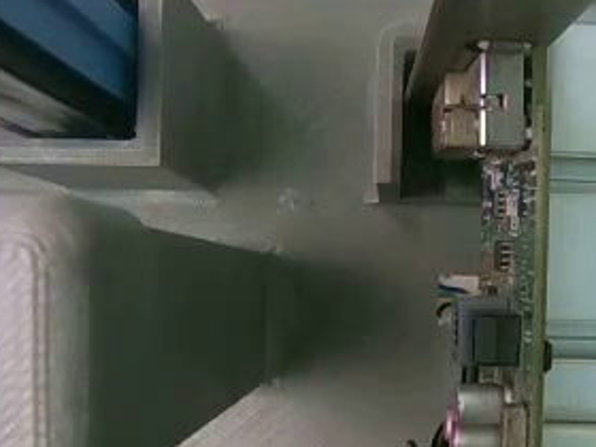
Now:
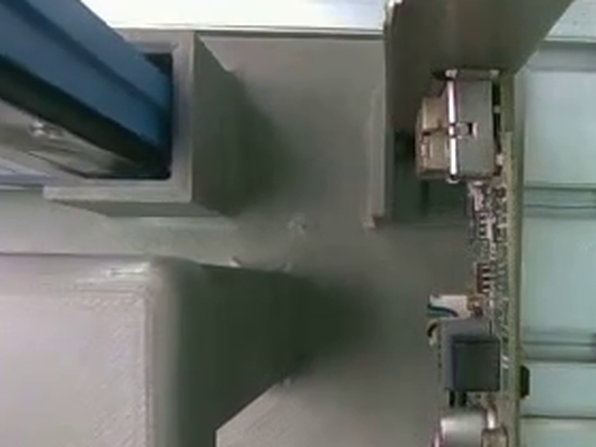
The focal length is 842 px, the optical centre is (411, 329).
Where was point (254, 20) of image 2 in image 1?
out of view
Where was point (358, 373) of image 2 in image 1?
[356, 371]
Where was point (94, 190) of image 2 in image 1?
[42, 151]
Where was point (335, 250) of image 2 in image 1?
[329, 229]
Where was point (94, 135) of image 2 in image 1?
[31, 74]
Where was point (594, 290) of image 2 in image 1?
out of view
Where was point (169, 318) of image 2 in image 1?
[73, 279]
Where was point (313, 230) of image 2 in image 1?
[305, 207]
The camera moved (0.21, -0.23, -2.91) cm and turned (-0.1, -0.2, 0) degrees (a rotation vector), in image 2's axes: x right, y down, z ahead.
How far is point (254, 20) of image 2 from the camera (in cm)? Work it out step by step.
Match in image 1: out of view, so can't triangulate
Depth ≈ 22.5 cm
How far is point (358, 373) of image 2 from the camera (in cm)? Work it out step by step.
Match in image 1: (356, 371)
Lens distortion: small
Without the rotation = (356, 371) rotated by (0.1, 0.2, 0) degrees = (359, 370)
Shift in y = 370 - 373 = -3 px, too small to triangulate
Depth ≈ 22.5 cm
